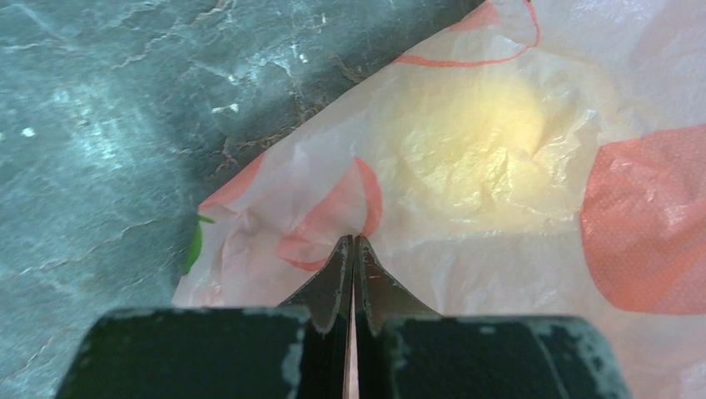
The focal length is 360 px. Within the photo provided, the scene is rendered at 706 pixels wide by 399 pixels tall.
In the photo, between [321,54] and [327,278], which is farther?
[321,54]

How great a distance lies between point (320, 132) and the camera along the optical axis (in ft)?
0.430

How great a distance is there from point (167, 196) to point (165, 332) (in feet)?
0.374

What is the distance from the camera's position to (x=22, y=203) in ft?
0.375

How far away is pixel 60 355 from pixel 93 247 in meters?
0.048

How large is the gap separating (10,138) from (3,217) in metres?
0.026

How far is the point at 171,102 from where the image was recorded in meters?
0.122

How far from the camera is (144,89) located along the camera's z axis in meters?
0.117

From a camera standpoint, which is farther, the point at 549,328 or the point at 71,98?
the point at 71,98

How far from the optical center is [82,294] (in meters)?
0.132

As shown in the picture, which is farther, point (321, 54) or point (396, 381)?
point (321, 54)

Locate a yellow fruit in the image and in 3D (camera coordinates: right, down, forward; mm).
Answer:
(471, 136), at (43, -25, 138)

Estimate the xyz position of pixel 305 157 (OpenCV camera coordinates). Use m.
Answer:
(-0.019, -0.016, 0.130)

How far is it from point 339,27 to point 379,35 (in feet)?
0.057

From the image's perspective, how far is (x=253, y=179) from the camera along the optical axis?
0.130m

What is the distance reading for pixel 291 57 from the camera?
13.3 centimetres

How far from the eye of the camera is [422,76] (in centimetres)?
13.4

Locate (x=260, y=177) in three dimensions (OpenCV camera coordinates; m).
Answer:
(-0.036, -0.009, 0.130)
